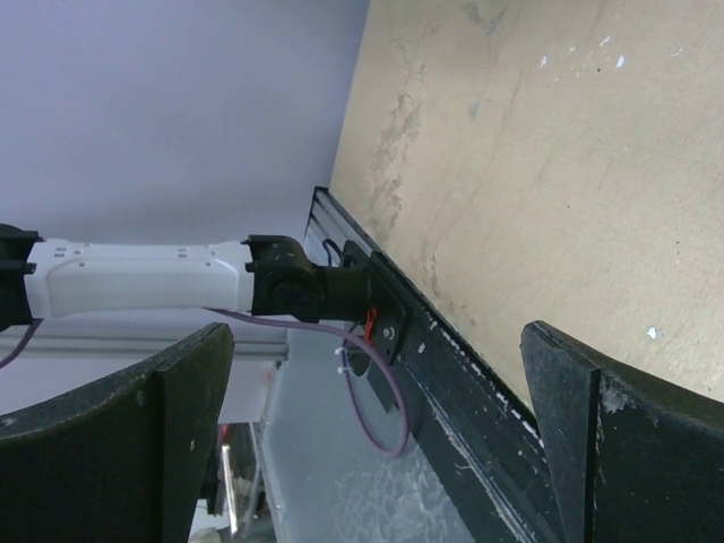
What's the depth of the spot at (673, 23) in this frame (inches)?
around 10.3in
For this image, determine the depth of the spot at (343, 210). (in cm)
around 70.9cm
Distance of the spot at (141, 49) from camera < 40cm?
no
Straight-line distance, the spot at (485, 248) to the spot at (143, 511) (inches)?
around 13.5in
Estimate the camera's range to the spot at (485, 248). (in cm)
around 39.9cm
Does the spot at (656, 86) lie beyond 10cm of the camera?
yes
